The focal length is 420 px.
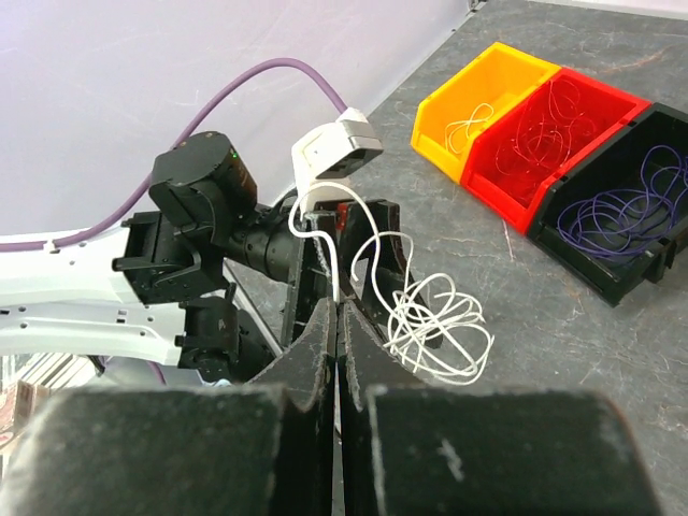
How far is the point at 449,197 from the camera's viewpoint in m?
0.590

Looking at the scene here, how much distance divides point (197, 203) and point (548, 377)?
37.0cm

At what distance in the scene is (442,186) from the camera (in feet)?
1.986

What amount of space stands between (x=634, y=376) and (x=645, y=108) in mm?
274

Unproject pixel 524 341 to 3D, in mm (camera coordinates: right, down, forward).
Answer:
(195, 89, 449)

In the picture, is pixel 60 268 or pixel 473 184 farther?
pixel 473 184

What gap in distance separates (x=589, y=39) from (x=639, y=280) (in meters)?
0.414

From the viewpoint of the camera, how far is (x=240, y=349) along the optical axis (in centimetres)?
53.4

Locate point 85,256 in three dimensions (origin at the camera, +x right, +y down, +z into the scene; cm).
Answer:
(-21.7, -0.2, 35.3)

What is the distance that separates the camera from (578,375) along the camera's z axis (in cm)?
40.9

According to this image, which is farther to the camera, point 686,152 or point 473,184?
point 473,184

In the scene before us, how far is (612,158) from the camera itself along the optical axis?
0.440 m

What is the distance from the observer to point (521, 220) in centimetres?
47.6

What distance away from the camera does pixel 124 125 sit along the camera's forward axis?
2.060 feet

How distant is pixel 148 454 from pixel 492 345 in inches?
18.69

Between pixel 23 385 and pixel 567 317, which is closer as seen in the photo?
pixel 567 317

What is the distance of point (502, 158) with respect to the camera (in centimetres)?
54.2

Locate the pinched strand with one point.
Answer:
(337, 282)
